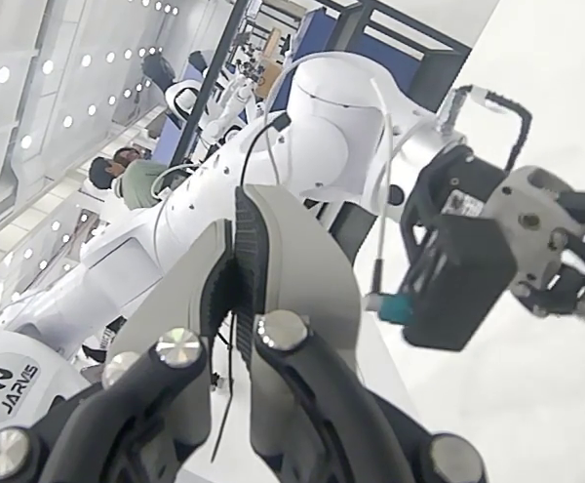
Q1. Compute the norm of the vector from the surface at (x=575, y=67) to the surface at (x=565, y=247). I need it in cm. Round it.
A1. Around 41cm

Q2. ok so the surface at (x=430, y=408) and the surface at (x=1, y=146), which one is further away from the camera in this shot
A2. The surface at (x=1, y=146)

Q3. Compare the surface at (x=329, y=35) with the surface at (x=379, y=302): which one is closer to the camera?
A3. The surface at (x=379, y=302)

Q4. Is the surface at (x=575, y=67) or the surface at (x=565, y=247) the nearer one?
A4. The surface at (x=565, y=247)

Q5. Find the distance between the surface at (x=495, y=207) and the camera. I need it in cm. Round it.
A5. Around 30cm

